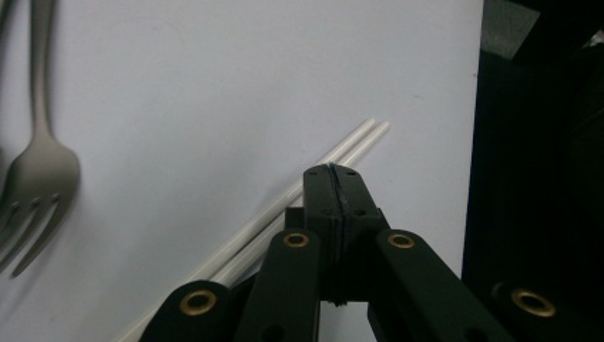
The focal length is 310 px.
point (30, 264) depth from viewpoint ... 10.2 cm
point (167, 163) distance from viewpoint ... 12.6 cm
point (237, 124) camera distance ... 13.9 cm
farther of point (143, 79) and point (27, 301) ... point (143, 79)
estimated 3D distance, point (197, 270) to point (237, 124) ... 6.4 cm
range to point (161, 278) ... 10.6 cm
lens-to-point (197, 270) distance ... 10.9 cm
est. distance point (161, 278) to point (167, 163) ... 4.5 cm
